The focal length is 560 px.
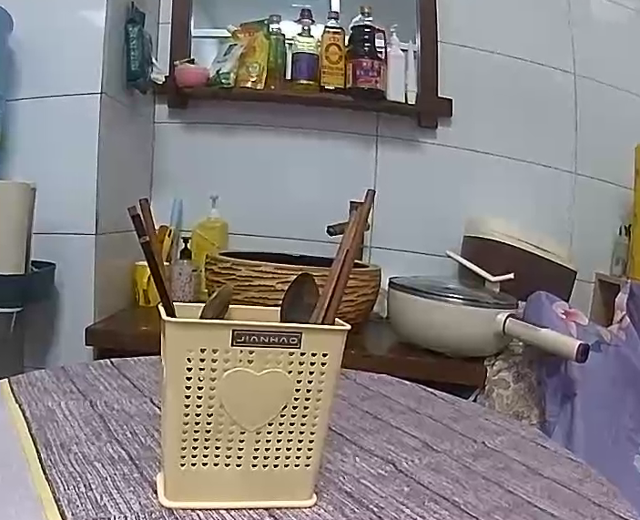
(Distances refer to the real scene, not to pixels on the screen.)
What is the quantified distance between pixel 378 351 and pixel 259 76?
29.25 inches

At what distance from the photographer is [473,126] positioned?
1478 mm

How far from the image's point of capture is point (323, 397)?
423 millimetres

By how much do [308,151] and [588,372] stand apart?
872 mm

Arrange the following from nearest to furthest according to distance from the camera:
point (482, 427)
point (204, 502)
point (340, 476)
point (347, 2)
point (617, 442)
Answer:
point (204, 502) → point (340, 476) → point (482, 427) → point (617, 442) → point (347, 2)

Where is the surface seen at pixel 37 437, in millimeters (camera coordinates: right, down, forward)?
(-272, 169, 471)

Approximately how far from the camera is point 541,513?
46.8 centimetres

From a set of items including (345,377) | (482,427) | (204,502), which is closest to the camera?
(204,502)

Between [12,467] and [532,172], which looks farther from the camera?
[532,172]

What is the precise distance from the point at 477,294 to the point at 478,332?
0.088m

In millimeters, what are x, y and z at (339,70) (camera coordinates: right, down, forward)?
(69, -481, 1371)

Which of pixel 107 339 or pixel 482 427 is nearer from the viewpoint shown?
pixel 482 427

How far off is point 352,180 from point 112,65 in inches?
26.43

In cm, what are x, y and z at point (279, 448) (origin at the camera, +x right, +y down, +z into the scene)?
(-3.0, 14.7, 42.0)

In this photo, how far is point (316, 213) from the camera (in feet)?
4.838

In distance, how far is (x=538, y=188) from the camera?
149.4 cm

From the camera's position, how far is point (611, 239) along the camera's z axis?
1511mm

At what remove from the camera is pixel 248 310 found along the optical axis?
0.466m

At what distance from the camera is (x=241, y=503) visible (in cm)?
41.2

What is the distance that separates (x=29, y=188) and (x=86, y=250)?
23.3 centimetres

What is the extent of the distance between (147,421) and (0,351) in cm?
58.2

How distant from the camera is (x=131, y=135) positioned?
4.117 feet

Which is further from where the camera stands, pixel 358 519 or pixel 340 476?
pixel 340 476
